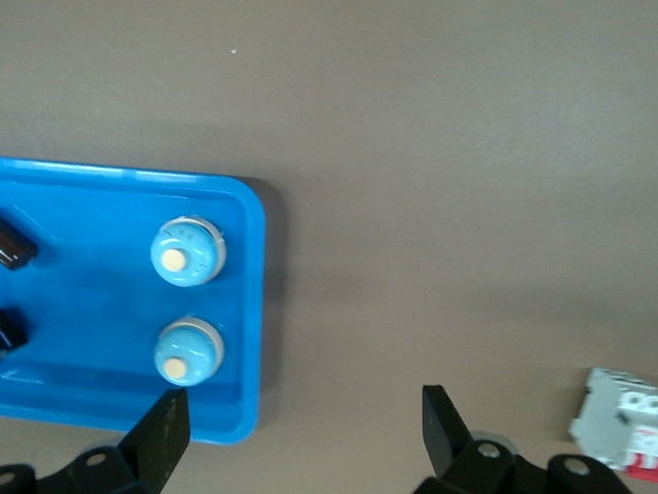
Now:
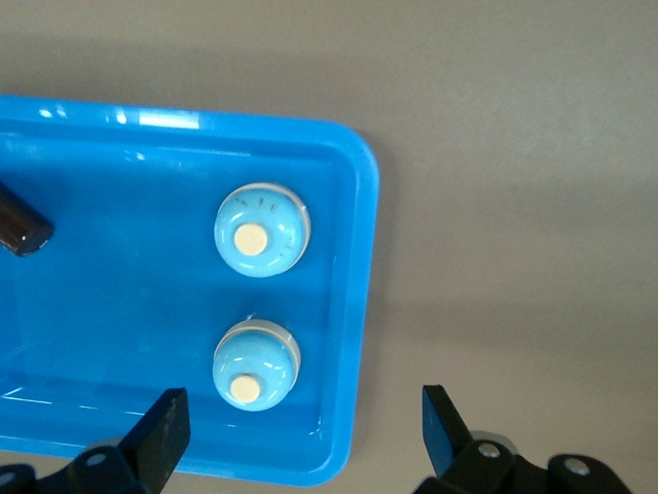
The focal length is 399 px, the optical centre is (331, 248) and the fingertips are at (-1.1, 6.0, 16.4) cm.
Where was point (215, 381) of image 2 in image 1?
[155, 362]
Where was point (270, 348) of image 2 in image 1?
[196, 339]
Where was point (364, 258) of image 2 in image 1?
[257, 273]
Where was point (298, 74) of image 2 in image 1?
[211, 139]
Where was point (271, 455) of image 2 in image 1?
[202, 421]
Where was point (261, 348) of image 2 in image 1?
[189, 339]
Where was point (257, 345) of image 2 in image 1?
[186, 336]
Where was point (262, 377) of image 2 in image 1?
[188, 360]
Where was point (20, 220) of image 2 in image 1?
[12, 244]
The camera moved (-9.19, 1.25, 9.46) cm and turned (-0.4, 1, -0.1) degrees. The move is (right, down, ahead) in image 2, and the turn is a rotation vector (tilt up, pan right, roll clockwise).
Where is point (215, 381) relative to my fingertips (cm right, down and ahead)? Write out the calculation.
Same point in image 1: (155, 362)
Lens distortion: small
Without the rotation = (155, 362) rotated by (0.4, -1, 0.1) degrees = (147, 360)
Shift in x = 147 − 215 = -68 px
Pixels from centre = 147 − 331 = -184 px
Depth = (focal length × move right − pixels from centre × move ahead) ÷ shift = (399 × (-9.19) − (-184) × 9.46) ÷ (-68) = (-3666.81 − (-1740.64)) ÷ (-68) = -1926.17 ÷ (-68) = 28.3 cm
Right of the camera = (x − centre x) × depth ÷ focal length = (215 − 331) × 28.3 ÷ 399 = -8.2 cm
Down from the camera = (y − centre y) × depth ÷ focal length = (381 − 248) × 28.3 ÷ 399 = 9.4 cm
From the fingertips = (right, down, depth) − fingertips = (-8.2, 9.4, 28.3) − (-1.1, 6.0, 16.4) = (-7.1, 3.4, 11.9) cm
Would the fingertips close on that exact spot? no
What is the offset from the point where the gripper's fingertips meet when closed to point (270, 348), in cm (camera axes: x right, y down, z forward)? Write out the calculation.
Same point in image 1: (196, 339)
Lens distortion: small
Without the rotation = (196, 339) rotated by (0.4, -1, 0.1) degrees = (188, 336)
Shift in x = 188 − 270 = -82 px
Pixels from centre = 188 − 331 = -143 px
Depth = (focal length × move right − pixels from centre × move ahead) ÷ shift = (399 × (-9.19) − (-143) × 9.46) ÷ (-82) = (-3666.81 − (-1352.78)) ÷ (-82) = -2314.03 ÷ (-82) = 28.2 cm
Right of the camera = (x − centre x) × depth ÷ focal length = (270 − 331) × 28.2 ÷ 399 = -4.3 cm
Down from the camera = (y − centre y) × depth ÷ focal length = (348 − 248) × 28.2 ÷ 399 = 7.1 cm
From the fingertips = (right, down, depth) − fingertips = (-4.3, 7.1, 28.2) − (-1.1, 6.0, 16.4) = (-3.2, 1.1, 11.8) cm
Would the fingertips close on that exact spot? no
